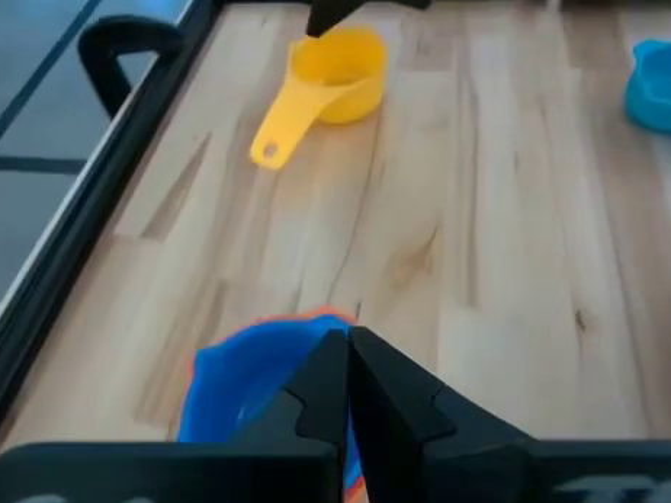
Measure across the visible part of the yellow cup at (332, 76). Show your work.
Actual span ≈ 11.0 cm
Edges: (264, 118), (385, 45)
Span in the image = √((385 - 264)² + (118 - 45)²) = 141 px
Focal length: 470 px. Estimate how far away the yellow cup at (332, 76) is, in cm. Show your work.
Depth = focal length × actual span / span in the image = 470 × 11.0 / 141 = 36.7 cm
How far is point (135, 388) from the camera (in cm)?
25.9
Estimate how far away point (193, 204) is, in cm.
33.8
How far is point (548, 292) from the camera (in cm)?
26.8
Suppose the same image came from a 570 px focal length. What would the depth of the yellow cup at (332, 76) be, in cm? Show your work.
Depth = focal length × actual span / span in the image = 570 × 11.0 / 141 = 44.5 cm
